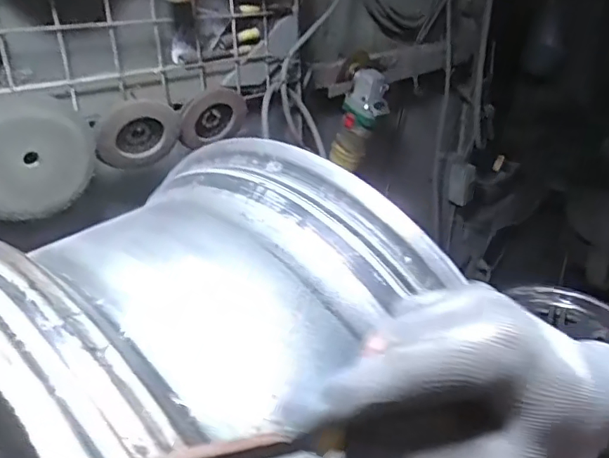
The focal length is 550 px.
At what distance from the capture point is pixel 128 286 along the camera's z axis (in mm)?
353

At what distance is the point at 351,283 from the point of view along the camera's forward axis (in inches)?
14.29

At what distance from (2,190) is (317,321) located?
1.383ft

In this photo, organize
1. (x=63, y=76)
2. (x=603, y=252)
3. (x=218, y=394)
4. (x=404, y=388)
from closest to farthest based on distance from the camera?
1. (x=404, y=388)
2. (x=218, y=394)
3. (x=63, y=76)
4. (x=603, y=252)

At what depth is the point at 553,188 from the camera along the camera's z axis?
1633 millimetres

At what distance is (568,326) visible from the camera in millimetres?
1417

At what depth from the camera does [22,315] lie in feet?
0.961

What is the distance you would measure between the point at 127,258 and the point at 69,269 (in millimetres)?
33

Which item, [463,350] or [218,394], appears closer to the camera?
[463,350]

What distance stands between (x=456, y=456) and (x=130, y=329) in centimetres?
18.8

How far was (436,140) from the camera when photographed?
1.219 meters

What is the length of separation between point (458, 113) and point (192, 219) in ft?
3.112

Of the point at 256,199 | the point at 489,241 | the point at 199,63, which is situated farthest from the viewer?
the point at 489,241

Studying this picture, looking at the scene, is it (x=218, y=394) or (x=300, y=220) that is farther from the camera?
(x=300, y=220)

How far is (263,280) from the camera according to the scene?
36.3 cm

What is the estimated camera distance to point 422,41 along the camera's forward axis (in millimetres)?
1108

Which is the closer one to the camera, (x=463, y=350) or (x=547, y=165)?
(x=463, y=350)

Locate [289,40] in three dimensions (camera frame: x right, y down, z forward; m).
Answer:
(-0.017, -0.271, 0.807)

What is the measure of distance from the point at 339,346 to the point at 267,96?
0.540m

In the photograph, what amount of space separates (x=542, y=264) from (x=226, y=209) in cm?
155.4

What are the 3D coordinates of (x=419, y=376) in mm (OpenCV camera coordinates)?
(47, 59, 218)

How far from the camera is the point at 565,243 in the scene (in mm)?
1718

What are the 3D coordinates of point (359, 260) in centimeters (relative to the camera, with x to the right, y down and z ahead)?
(3.9, 2.1, 36.9)
